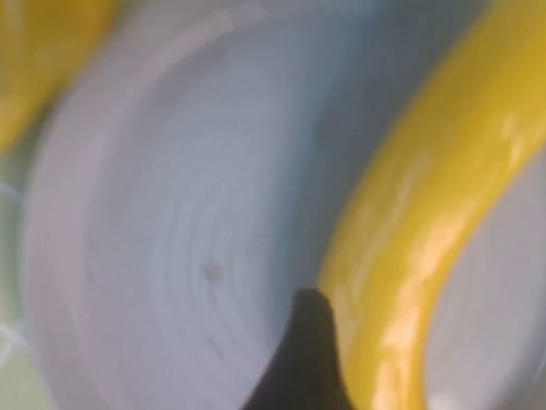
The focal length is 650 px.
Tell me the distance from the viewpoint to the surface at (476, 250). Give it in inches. It's roughly 9.6 inches from the lens.
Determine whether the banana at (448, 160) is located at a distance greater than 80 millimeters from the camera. yes
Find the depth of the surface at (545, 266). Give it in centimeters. Its depth is about 24.6 centimeters.
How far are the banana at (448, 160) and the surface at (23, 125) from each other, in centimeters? Close to 13.2 centimeters.
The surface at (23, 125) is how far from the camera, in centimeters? Approximately 20.9 centimeters.
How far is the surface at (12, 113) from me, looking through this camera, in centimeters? Estimated at 20.3 centimeters.
